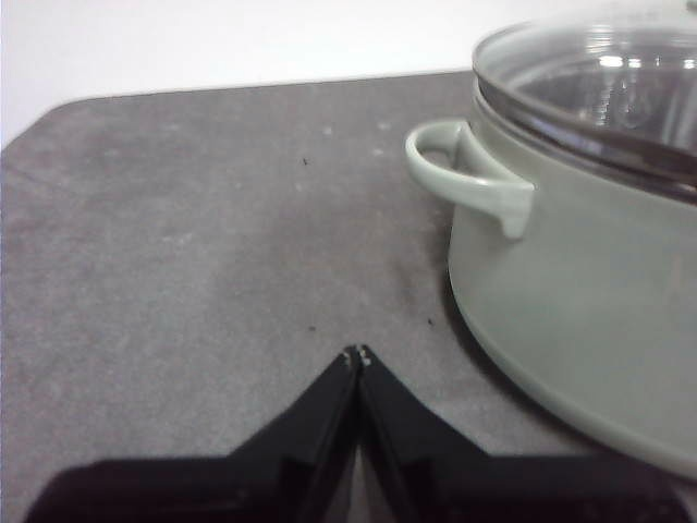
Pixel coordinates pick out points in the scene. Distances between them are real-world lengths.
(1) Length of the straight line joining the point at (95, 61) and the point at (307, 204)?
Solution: about 46.3 cm
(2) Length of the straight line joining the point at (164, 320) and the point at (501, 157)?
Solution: about 23.2 cm
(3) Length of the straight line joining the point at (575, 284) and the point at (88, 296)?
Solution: about 31.0 cm
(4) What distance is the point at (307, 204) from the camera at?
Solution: about 43.7 cm
